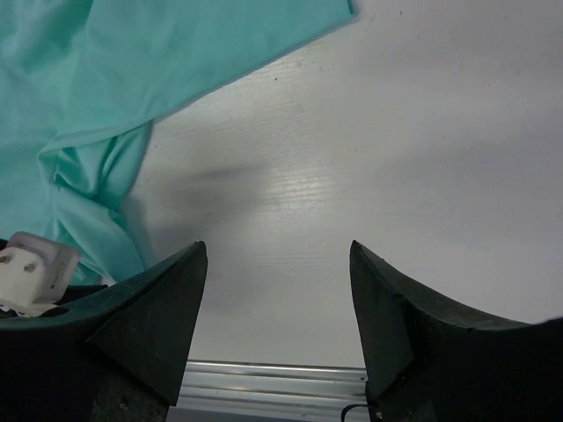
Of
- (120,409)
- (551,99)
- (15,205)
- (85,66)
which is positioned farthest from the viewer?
(15,205)

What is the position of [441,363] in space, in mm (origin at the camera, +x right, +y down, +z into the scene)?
(26, 27, 59)

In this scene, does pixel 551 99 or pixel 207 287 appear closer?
pixel 551 99

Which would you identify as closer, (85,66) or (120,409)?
(120,409)

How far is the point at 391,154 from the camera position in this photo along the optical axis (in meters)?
0.289

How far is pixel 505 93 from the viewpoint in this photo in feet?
0.824

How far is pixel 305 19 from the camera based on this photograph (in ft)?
0.866

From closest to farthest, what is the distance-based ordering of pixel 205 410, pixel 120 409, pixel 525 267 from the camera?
pixel 120 409 → pixel 525 267 → pixel 205 410

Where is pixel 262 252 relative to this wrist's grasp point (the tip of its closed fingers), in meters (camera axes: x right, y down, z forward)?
(-0.022, 0.027, 0.213)

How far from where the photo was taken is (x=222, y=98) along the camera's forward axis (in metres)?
0.308

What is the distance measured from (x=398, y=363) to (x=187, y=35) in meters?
0.300

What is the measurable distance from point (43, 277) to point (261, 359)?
0.905 feet

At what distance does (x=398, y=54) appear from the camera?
259 millimetres

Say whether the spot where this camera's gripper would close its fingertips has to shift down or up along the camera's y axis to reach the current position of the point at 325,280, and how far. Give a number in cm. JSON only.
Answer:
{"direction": "down", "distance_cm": 5.4}

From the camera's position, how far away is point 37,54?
1.095ft

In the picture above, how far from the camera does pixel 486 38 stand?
9.50 inches

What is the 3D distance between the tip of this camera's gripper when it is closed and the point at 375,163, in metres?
0.176

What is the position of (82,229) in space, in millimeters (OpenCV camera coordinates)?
(-221, 22, 368)

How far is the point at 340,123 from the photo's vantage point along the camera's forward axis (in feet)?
0.950

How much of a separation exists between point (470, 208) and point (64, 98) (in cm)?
40.0

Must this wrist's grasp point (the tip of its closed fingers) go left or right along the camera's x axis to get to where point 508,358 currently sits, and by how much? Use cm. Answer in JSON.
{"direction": "right", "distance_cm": 3.5}

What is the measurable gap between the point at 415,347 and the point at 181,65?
11.87 inches

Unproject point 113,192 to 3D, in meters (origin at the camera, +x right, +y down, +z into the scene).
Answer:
(-0.189, -0.018, 0.371)

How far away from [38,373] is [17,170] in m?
0.454

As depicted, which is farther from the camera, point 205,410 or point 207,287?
point 205,410

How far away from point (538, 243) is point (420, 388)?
0.284 meters

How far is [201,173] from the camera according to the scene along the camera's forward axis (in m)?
0.344
